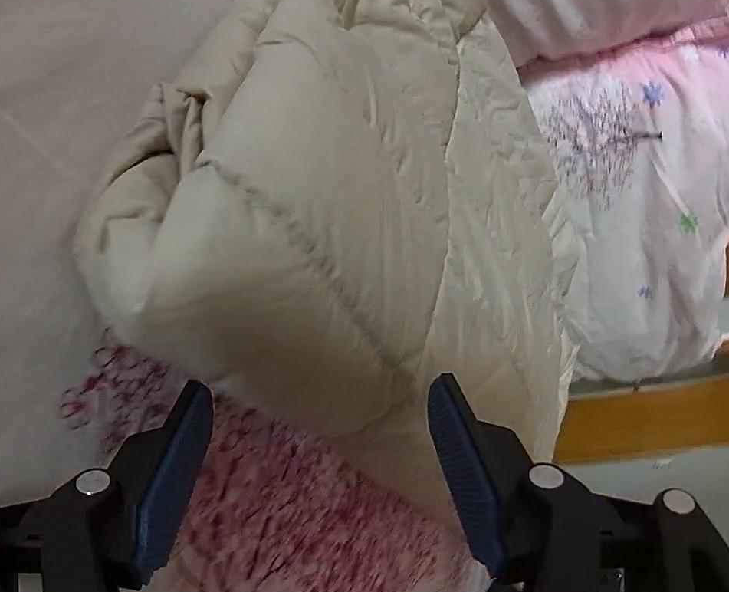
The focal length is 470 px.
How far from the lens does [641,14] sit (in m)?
0.304

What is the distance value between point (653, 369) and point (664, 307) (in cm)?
17.1

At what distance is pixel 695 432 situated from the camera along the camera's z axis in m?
1.482

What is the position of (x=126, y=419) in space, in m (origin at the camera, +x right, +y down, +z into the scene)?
(-0.055, 0.030, 0.098)

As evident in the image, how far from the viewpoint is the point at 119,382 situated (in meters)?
0.098

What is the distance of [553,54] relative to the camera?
0.347 meters

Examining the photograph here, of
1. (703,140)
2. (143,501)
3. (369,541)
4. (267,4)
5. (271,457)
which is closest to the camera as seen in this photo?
(143,501)

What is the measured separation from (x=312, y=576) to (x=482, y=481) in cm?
11.5

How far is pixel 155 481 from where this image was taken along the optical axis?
0.245 ft

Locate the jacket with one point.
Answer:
(349, 167)

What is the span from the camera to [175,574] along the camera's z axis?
10.2cm

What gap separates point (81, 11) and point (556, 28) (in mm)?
347

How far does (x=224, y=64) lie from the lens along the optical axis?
0.105m

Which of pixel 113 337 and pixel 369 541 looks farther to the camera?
pixel 369 541

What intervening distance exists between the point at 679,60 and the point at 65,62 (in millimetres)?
476

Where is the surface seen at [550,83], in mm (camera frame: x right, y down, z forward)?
(172, -189, 374)

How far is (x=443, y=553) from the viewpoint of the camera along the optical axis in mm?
308

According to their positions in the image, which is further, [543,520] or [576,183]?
[576,183]
